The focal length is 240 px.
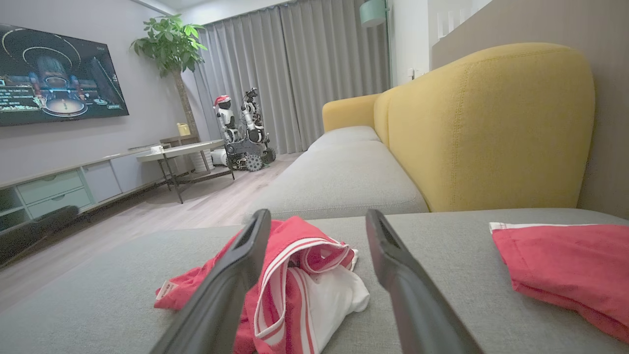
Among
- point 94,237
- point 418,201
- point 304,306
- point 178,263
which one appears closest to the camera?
point 304,306

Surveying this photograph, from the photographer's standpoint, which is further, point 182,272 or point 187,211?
point 187,211

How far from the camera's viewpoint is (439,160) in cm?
60.3

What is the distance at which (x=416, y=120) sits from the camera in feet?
2.610

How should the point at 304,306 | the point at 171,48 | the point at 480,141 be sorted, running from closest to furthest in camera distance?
the point at 304,306 → the point at 480,141 → the point at 171,48

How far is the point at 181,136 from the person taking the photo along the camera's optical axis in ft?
9.431

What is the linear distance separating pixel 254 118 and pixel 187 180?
1.072m

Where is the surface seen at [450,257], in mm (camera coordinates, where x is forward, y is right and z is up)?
(324, 182, -82)

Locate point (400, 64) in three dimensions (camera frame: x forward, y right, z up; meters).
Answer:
(2.607, 0.924, 1.434)

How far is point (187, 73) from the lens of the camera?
11.899 feet

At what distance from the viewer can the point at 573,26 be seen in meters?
0.512

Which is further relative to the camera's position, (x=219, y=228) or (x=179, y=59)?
(x=179, y=59)

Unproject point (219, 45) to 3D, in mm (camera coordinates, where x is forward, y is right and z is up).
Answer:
(3618, -1443, 2292)

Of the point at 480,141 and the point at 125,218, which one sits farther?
the point at 125,218

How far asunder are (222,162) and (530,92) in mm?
3625

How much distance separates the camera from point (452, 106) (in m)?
0.534

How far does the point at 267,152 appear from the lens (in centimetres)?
329.4

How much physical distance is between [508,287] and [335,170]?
69.0 centimetres

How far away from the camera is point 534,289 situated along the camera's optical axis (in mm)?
228

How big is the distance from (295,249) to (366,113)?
2.763 metres

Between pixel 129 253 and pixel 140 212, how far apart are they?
192.6cm

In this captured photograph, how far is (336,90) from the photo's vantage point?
3.571 meters

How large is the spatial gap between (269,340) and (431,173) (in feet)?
2.007
